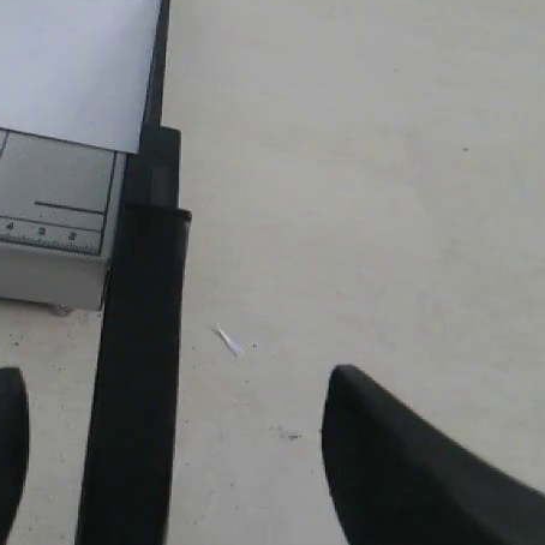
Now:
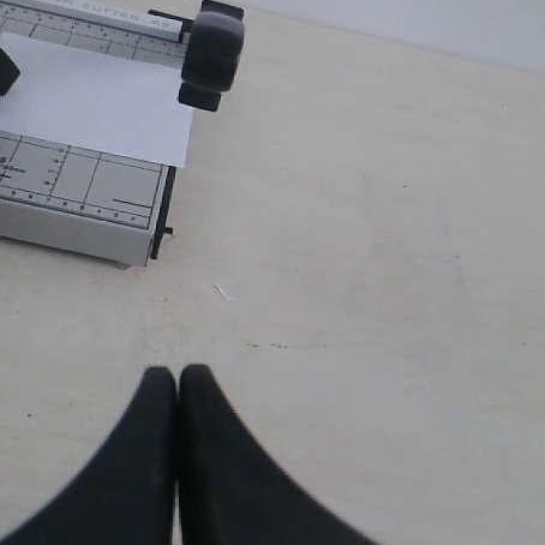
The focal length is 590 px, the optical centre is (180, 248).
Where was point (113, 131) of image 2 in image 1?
[31, 82]
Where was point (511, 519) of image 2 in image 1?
out of view
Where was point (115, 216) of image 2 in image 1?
[40, 234]
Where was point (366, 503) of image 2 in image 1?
out of view
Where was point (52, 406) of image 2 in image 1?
out of view
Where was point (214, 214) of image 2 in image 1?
[202, 208]
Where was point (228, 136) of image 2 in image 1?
[211, 86]
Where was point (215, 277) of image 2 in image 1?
[214, 316]
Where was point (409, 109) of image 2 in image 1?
[448, 41]
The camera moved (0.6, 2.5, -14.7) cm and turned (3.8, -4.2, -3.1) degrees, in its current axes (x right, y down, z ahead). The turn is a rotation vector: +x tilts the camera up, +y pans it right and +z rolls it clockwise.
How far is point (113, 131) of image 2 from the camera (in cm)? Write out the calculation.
Same point in image 1: (31, 82)
Lens distortion: small
Corrected for the turn = (31, 82) rotated by (-3.8, 4.2, 3.1) degrees = (86, 119)
Shift in x = 86 - 113 = -27 px
Pixels from centre = 86 - 180 = -94 px
Depth = (focal length × move right - pixels from centre × move ahead) / shift = (590 × 0.6 - (-94) × (-14.7)) / (-27) = (354 - 1381.8) / (-27) = -1027.8 / (-27) = 38.1 cm
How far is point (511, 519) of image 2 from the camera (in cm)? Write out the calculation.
Same point in image 1: out of view, so can't triangulate
Depth by eye ≈ 30.6 cm
